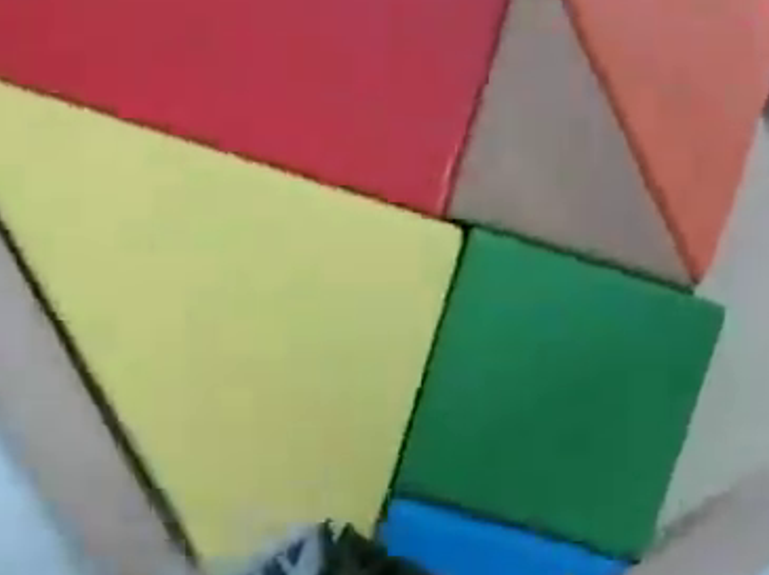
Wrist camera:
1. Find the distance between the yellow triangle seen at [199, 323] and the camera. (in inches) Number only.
4.4
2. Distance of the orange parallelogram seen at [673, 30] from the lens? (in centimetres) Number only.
11.4
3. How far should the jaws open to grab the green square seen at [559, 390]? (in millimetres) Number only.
33
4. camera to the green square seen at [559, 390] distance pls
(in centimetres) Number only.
11.6
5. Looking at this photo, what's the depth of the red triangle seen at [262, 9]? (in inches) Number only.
4.3
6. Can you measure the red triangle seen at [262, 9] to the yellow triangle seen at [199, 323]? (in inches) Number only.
1.4
